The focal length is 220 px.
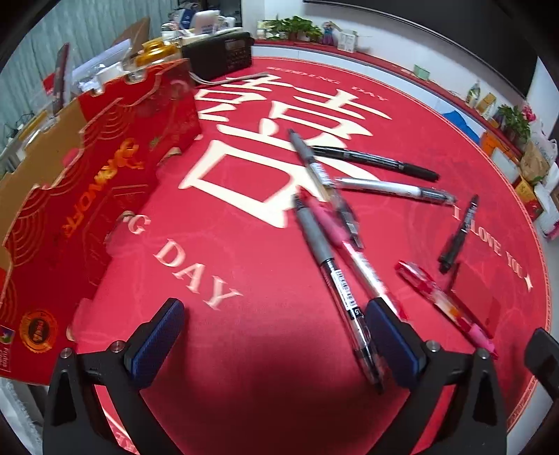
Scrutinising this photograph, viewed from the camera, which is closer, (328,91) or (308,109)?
(308,109)

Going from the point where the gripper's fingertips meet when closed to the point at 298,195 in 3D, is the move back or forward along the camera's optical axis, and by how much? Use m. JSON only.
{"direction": "forward", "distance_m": 0.027}

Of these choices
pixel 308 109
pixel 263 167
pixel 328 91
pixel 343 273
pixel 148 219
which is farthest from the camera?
pixel 328 91

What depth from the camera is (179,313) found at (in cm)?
10.5

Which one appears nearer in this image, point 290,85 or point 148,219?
point 148,219

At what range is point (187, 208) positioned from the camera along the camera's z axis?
0.157m

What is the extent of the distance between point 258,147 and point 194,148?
2.66 inches

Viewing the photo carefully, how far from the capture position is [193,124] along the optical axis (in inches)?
7.48

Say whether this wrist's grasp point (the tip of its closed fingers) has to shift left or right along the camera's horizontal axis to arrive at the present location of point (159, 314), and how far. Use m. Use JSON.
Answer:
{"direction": "left", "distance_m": 0.056}

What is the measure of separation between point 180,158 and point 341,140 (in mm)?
166

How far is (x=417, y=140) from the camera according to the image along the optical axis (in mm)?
217

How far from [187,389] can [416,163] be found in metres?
0.287

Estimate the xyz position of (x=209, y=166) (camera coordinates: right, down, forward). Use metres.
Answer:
(-0.058, -0.066, 0.180)

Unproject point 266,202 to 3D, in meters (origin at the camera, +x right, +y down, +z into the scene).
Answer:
(-0.006, -0.028, 0.158)

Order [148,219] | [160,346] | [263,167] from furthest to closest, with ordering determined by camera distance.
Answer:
[263,167] → [148,219] → [160,346]

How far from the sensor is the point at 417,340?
0.066 meters

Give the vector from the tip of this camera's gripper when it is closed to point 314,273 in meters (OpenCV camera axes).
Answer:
(0.025, -0.014, 0.000)

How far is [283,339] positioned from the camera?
0.111m

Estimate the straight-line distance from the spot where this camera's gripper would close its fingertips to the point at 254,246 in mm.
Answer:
34

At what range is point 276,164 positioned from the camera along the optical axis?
180 mm

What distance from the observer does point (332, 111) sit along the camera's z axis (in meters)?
0.238

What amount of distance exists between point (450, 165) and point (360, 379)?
0.272m

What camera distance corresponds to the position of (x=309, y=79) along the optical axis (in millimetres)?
308

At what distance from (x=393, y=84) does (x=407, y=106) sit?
1268 mm

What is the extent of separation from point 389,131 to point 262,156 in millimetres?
174

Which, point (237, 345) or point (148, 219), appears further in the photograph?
point (148, 219)

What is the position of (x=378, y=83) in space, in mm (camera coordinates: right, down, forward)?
(227, -337, 334)
